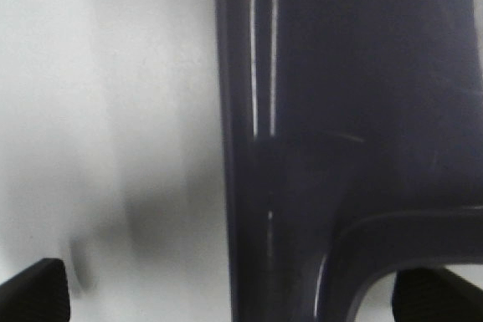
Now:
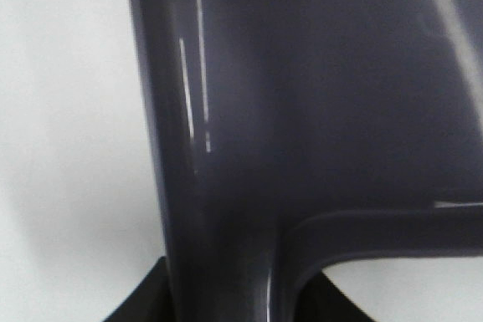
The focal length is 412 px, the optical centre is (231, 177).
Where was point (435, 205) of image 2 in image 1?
out of view
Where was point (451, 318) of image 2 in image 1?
out of view
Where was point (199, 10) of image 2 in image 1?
out of view
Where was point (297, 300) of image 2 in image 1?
on the gripper
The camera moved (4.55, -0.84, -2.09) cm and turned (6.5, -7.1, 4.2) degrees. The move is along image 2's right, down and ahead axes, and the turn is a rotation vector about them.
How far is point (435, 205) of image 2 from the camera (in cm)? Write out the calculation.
Match in image 1: out of view, so can't triangulate
Depth by eye: about 12.4 cm
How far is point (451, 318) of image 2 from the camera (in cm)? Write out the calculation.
Match in image 1: out of view, so can't triangulate
Depth by eye: about 14.2 cm
